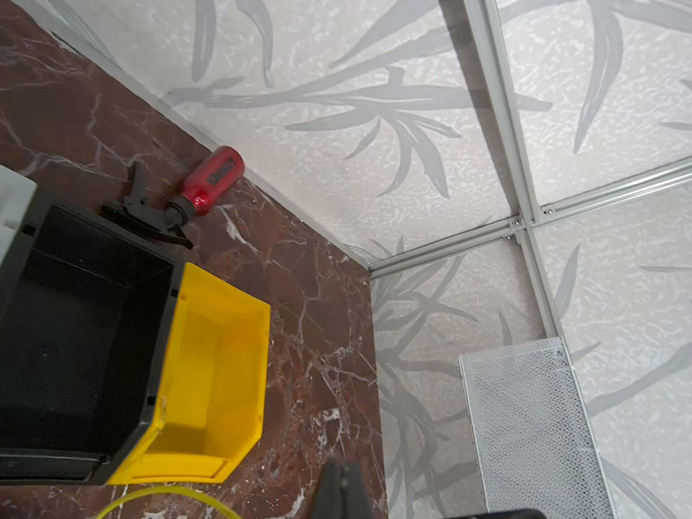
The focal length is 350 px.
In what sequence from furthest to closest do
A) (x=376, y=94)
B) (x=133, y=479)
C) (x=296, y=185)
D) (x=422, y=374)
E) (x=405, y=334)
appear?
(x=405, y=334) > (x=422, y=374) > (x=296, y=185) > (x=376, y=94) > (x=133, y=479)

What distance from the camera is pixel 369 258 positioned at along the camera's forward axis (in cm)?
93.9

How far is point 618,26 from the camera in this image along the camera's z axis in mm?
463

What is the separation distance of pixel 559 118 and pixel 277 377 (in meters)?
0.58

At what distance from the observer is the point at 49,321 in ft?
0.97

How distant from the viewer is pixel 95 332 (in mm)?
325

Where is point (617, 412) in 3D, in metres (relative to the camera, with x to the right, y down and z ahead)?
(0.477, 0.252, 0.616)

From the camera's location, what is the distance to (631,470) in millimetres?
581

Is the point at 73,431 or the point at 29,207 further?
the point at 73,431

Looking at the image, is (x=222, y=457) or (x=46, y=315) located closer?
(x=46, y=315)

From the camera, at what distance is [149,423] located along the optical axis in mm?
271

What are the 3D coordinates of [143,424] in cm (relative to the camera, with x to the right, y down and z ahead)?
(-15.8, 12.1, 26.8)

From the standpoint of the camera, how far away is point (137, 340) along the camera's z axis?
0.31 metres

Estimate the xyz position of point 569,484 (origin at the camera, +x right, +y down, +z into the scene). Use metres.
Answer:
(0.382, 0.361, 0.593)

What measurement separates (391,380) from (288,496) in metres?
0.42

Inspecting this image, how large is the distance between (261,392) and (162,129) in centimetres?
33.5

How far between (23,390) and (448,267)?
791mm

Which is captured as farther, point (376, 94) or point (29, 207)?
point (376, 94)

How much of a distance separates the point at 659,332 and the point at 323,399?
59.8 cm

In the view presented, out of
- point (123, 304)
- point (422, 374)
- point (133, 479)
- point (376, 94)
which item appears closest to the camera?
point (133, 479)

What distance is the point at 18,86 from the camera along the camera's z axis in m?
0.33

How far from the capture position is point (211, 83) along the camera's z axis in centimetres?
48.7

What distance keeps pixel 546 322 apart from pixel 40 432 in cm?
76.3
